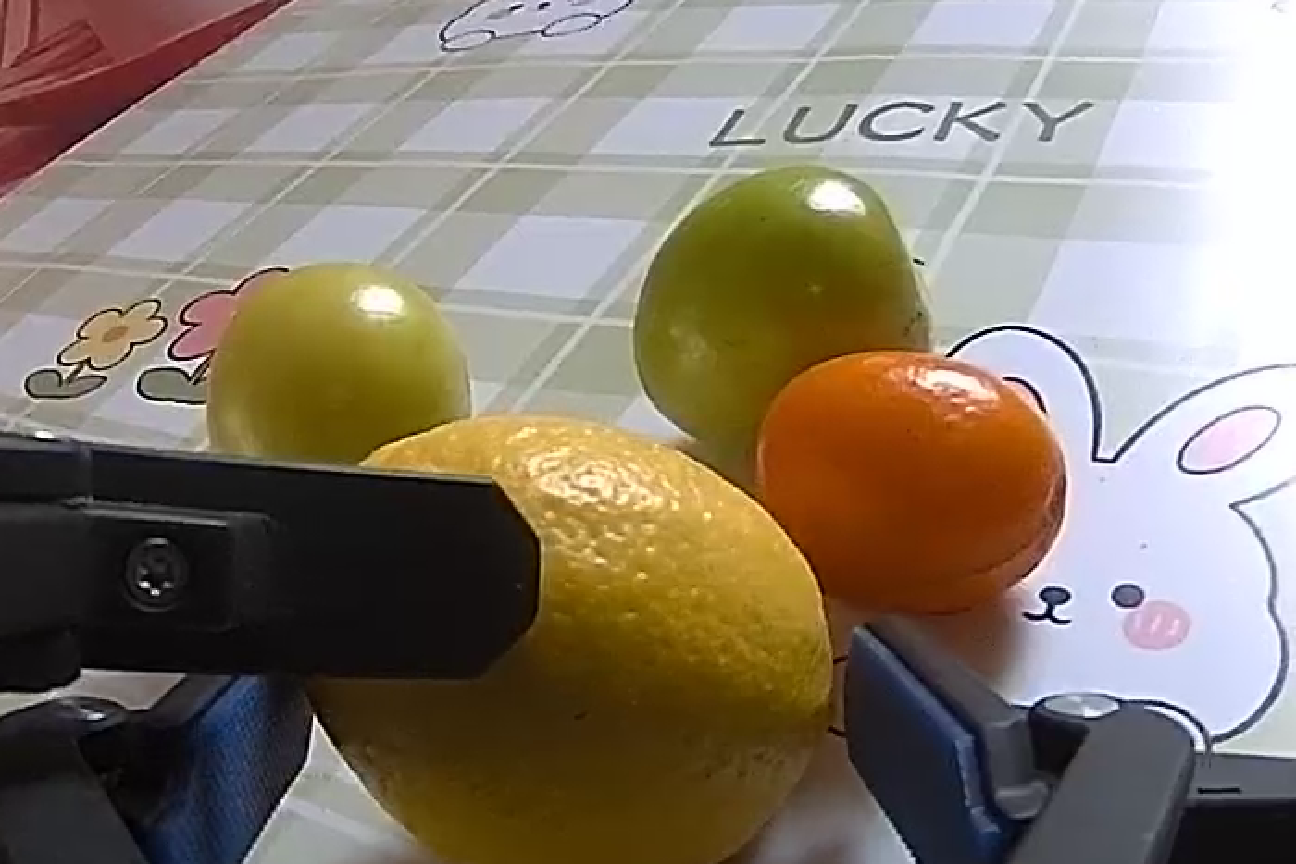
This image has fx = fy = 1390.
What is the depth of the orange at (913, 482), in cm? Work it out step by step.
True span ≈ 4.2 cm
Endpoints: (758, 482), (1065, 482)
Apparent span = 1065 - 758 = 307 px
Distance = focal length × true span / apparent span = 1390 × 4.2 / 307 = 19.0 cm
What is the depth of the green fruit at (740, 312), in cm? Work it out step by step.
True span ≈ 4.7 cm
Endpoints: (638, 369), (896, 228)
Apparent span = √((896 - 638)² + (369 - 228)²) = 294 px
Distance = focal length × true span / apparent span = 1390 × 4.7 / 294 = 22.2 cm
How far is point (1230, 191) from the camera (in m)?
0.26
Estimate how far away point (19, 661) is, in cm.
8.6
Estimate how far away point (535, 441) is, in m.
0.13
